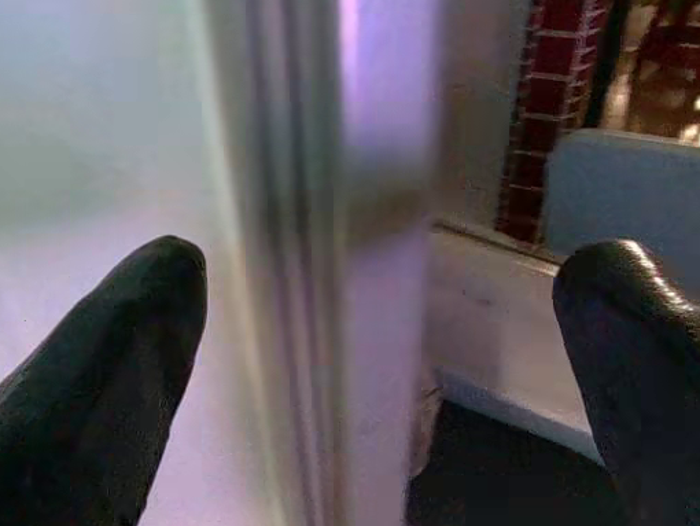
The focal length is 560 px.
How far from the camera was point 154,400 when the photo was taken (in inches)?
2.96

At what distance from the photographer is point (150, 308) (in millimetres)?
75

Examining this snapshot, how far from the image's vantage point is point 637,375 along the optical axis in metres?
0.08

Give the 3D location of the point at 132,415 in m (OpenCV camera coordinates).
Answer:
(-0.027, 0.019, 0.069)

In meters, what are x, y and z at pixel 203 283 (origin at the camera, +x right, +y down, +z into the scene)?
(-0.026, 0.004, 0.097)

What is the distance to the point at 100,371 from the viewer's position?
65 mm

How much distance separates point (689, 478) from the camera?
2.66 inches

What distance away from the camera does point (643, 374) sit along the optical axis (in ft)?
0.25

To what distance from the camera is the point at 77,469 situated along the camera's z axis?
0.197ft

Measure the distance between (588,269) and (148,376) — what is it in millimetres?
68

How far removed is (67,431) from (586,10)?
2.234ft

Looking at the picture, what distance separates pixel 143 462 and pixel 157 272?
27 millimetres

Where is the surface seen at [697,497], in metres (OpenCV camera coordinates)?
(0.041, 0.028, 0.067)

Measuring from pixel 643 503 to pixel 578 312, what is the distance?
28mm

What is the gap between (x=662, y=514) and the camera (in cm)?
7.2

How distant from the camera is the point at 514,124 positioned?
739 millimetres

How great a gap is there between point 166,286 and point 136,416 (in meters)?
0.02
